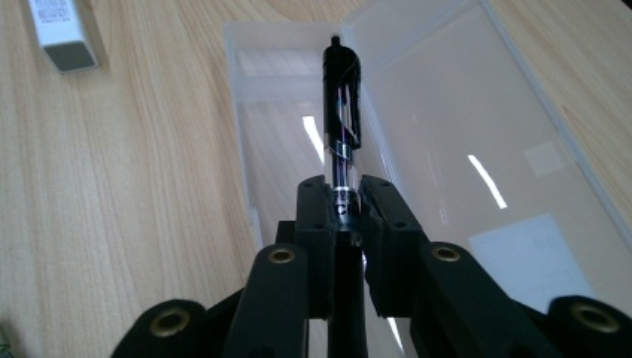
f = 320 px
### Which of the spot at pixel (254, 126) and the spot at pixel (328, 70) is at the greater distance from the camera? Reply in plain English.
The spot at pixel (254, 126) lies farther out.

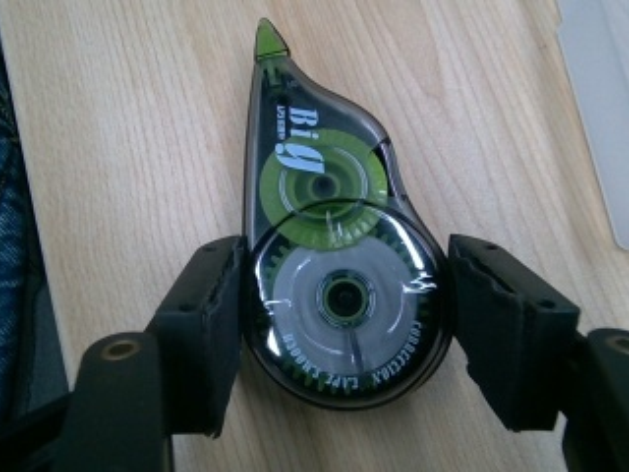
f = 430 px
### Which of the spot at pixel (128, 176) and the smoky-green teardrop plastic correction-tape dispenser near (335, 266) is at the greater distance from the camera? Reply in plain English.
The spot at pixel (128, 176) lies farther out.

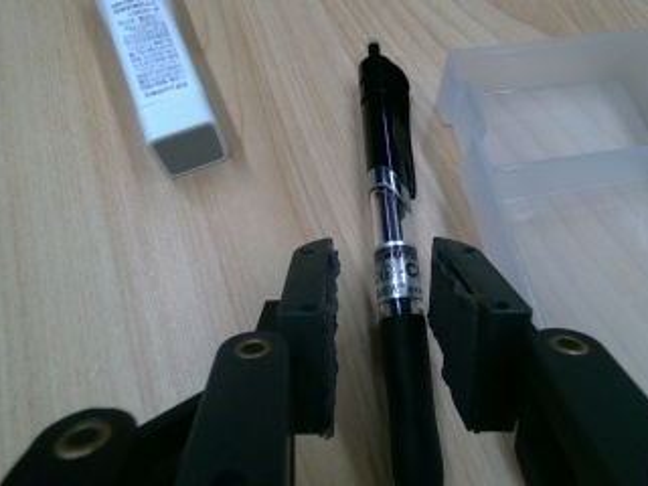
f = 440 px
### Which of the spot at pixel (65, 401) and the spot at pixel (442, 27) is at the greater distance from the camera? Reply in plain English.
The spot at pixel (442, 27) lies farther out.

